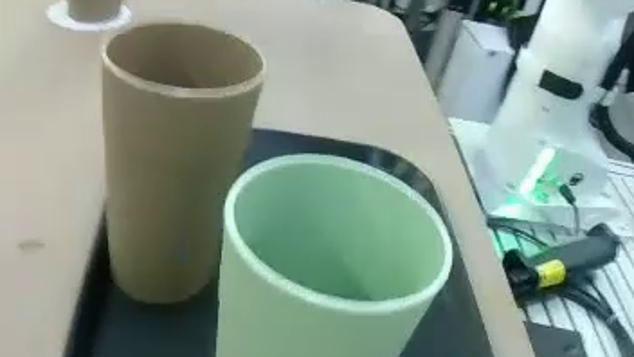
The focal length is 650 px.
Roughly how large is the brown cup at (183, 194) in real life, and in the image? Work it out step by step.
Real span ≈ 16.5 cm
Edges: (183, 22), (183, 300)
Span in pixels = 300 - 22 = 278 px
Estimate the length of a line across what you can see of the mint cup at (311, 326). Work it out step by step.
Real span ≈ 7.2 cm
Edges: (219, 319), (413, 334)
Span in pixels = √((413 - 219)² + (334 - 319)²) = 195 px
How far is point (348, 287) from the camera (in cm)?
29.6
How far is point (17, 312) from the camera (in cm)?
36.6
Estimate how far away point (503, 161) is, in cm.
83.2
